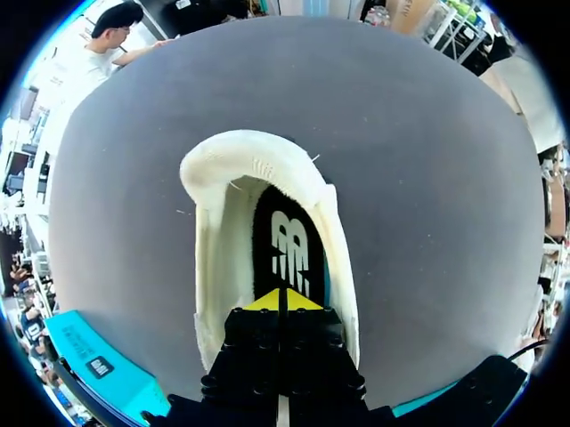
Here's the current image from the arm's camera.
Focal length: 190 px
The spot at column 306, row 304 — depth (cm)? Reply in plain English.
The estimated depth of the spot at column 306, row 304 from the camera is 8.6 centimeters.
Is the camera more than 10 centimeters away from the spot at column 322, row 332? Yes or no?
No.
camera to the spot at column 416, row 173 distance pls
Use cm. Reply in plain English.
Measured from the camera, the spot at column 416, row 173 is 15.6 centimeters away.
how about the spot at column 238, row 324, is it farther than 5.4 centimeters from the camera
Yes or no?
Yes.
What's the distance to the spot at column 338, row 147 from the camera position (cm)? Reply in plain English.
Along the camera's viewing axis, the spot at column 338, row 147 is 16.5 centimeters out.
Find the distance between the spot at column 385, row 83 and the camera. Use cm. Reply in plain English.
Measured from the camera, the spot at column 385, row 83 is 16.1 centimeters away.
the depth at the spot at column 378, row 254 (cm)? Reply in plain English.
The spot at column 378, row 254 has a depth from the camera of 15.8 centimeters.
